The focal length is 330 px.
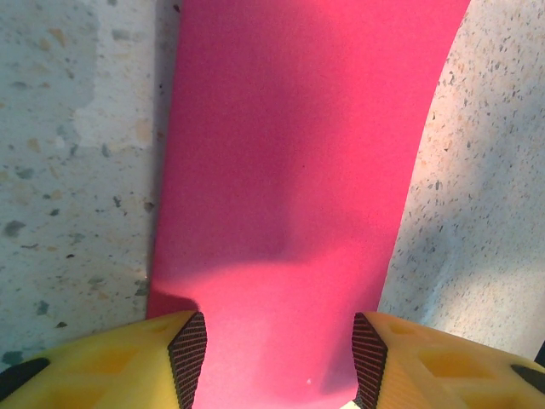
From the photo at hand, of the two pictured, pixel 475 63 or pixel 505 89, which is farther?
pixel 505 89

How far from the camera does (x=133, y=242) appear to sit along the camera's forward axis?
74 mm

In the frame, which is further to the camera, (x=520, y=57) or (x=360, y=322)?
(x=520, y=57)

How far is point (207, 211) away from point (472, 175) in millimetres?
146

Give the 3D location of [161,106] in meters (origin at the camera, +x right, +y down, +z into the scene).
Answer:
(-0.023, -0.020, 0.068)

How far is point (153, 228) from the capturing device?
76 millimetres

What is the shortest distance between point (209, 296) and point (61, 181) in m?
0.05

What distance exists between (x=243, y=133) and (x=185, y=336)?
5.0 centimetres

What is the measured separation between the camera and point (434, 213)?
0.16 meters

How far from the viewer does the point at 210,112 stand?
74mm

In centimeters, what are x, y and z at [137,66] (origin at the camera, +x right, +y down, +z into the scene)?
(-2.6, -2.6, 6.3)

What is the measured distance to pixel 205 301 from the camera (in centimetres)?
9.1

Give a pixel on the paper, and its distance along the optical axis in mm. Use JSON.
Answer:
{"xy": [289, 170], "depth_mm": 93}

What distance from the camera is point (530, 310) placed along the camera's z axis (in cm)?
38.5

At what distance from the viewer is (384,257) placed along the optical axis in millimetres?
139

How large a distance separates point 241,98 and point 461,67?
0.10 metres

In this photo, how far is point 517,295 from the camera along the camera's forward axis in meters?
0.32

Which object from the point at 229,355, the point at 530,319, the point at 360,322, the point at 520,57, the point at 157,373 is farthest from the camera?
the point at 530,319
